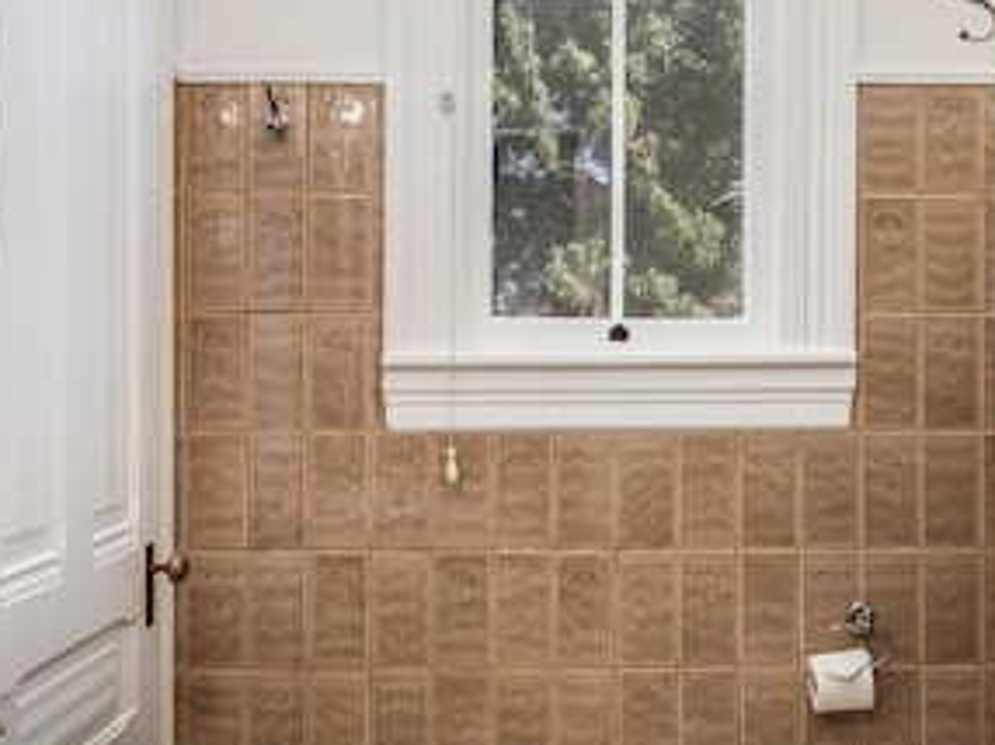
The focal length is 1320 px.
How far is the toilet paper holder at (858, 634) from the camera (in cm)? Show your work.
Endpoints: (860, 599), (860, 670)
True size ≈ 13.3 cm
Apparent size = 670 − 599 = 71 px
Distance = focal length × true size ÷ apparent size = 1320 × 13.3 ÷ 71 = 247.3 cm
